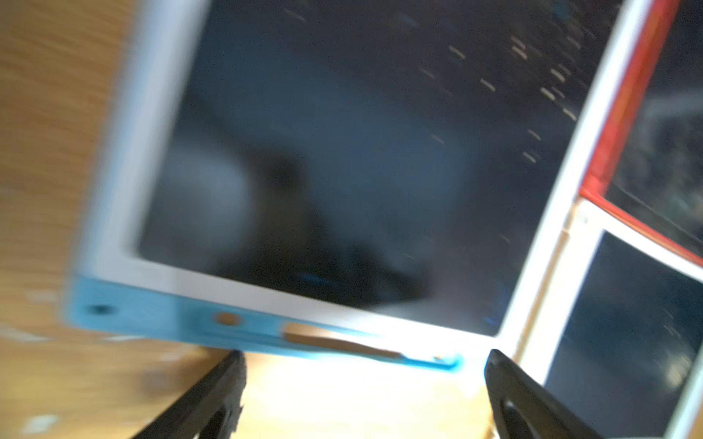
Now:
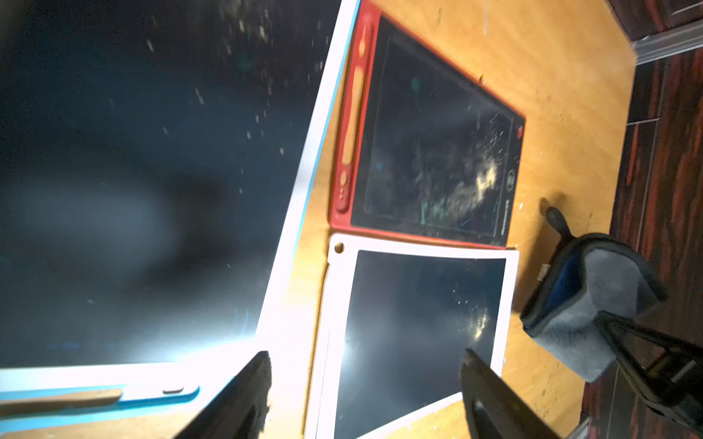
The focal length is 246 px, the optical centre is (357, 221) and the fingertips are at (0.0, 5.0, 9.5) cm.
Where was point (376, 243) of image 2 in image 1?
[618, 226]
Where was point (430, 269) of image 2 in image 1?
[657, 278]
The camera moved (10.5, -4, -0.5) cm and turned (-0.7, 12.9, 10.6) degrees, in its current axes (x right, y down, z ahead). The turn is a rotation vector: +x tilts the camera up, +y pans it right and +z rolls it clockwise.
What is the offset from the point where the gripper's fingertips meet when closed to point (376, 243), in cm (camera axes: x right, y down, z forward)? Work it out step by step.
Same point in image 1: (618, 226)
Lens distortion: small
Corrected for the turn = (618, 226) rotated by (0.7, -12.9, -10.6) degrees = (519, 187)
Shift in x = 519 - 376 = 143 px
Pixels from centre = 519 - 357 = 162 px
Depth = (focal length × move right - pixels from centre × move ahead) / shift = (246 × 10.5 - 162 × (-0.5)) / 143 = (2583 - (-81)) / 143 = 2664 / 143 = 18.6 cm
Right of the camera = (x - centre x) × depth / focal length = (376 - 357) × 18.6 / 246 = 1.4 cm
Down from the camera = (y - centre y) × depth / focal length = (243 - 221) × 18.6 / 246 = 1.7 cm
Offset = (right, down, depth) - fingertips = (1.4, 1.7, 18.6) - (0.0, 5.0, 9.5) = (1.4, -3.3, 9.1) cm
Between the fingers? no
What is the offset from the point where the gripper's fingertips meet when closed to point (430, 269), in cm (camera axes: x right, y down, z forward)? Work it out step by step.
Same point in image 1: (657, 278)
Lens distortion: small
Corrected for the turn = (657, 278) rotated by (0.7, -12.9, -10.6) degrees = (551, 223)
Shift in x = 551 - 430 = 121 px
Pixels from centre = 551 - 357 = 194 px
Depth = (focal length × move right - pixels from centre × move ahead) / shift = (246 × 10.5 - 194 × (-0.5)) / 121 = (2583 - (-97)) / 121 = 2680 / 121 = 22.1 cm
Right of the camera ≈ 6.5 cm
Down from the camera ≈ 4.0 cm
Offset = (right, down, depth) - fingertips = (6.5, 4.0, 22.1) - (0.0, 5.0, 9.5) = (6.5, -1.0, 12.6) cm
Between the fingers? no
